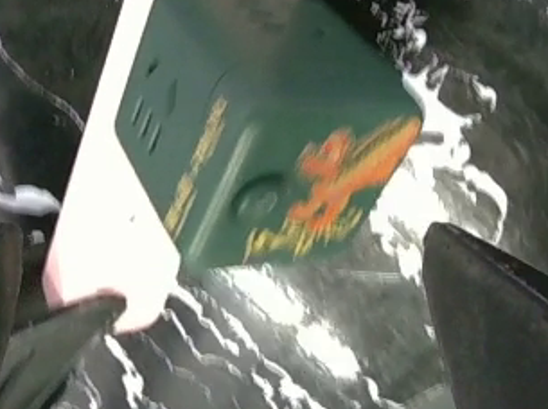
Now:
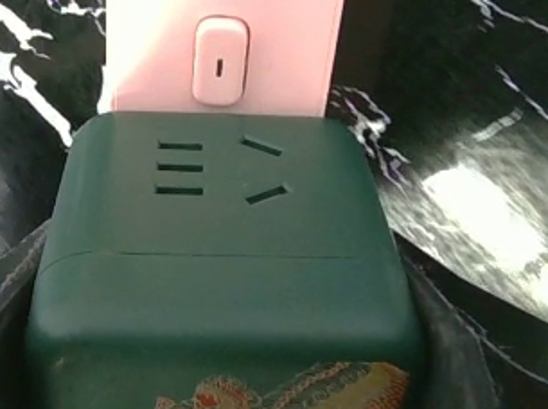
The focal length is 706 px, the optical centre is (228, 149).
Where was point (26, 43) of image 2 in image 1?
out of view
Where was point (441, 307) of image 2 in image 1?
on the gripper
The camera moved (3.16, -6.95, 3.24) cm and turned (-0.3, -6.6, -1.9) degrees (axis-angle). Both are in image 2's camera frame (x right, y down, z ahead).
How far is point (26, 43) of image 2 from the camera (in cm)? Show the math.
Match in image 1: out of view, so can't triangulate
Estimated depth ≈ 20.5 cm
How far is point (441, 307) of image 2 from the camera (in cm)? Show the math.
Match in image 1: it moves with the camera, so can't triangulate
Estimated depth ≈ 9.8 cm
